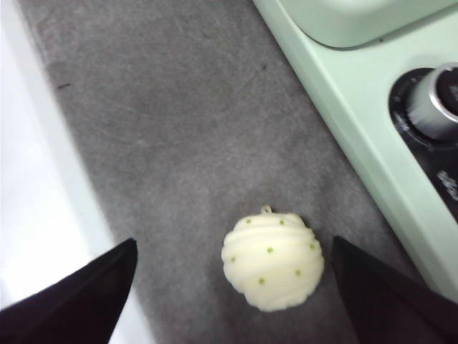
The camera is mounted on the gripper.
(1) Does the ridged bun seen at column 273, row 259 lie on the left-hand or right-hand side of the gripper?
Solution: Right.
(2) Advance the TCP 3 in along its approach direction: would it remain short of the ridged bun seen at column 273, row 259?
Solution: No.
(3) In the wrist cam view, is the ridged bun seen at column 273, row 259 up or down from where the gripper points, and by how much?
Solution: Down: 1.3 in.
